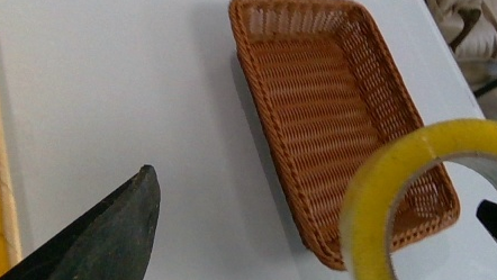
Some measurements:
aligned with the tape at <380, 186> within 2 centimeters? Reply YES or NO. NO.
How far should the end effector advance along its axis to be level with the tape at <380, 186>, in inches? 1.3 inches.
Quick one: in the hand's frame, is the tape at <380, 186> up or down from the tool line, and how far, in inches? Down 1.2 inches.
